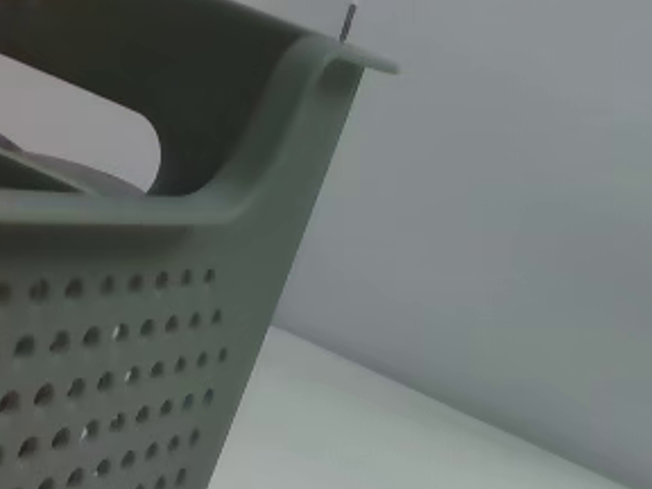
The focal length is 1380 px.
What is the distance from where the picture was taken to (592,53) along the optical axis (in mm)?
815

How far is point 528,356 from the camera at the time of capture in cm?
84.2

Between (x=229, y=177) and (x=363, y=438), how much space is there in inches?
17.68

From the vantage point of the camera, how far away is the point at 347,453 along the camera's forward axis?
2.224ft

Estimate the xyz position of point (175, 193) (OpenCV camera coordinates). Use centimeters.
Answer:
(-4.0, -1.4, 38.0)

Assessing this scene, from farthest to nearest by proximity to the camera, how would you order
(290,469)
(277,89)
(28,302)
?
(290,469) → (277,89) → (28,302)

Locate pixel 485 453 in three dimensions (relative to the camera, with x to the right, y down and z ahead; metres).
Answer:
(0.088, 0.117, 0.759)

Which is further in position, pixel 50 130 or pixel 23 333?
pixel 50 130

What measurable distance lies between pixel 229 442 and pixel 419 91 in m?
0.299

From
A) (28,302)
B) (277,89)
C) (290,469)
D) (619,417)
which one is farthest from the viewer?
(619,417)

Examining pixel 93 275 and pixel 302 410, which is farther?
pixel 302 410

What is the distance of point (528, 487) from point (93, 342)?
1.641 feet

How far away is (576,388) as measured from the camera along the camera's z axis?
83.4 cm

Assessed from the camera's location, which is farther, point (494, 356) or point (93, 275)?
point (494, 356)

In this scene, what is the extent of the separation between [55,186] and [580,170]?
0.484 metres

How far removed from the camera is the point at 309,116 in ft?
0.956

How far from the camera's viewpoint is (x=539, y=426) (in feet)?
2.766

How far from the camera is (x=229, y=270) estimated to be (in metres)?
0.297

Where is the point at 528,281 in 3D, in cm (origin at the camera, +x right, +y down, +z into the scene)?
(12.4, 2.2, 83.9)

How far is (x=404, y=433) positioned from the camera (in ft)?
2.450

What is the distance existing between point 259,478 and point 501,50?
0.344m

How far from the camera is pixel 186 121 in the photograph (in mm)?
378

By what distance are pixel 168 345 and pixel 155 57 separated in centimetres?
12.1
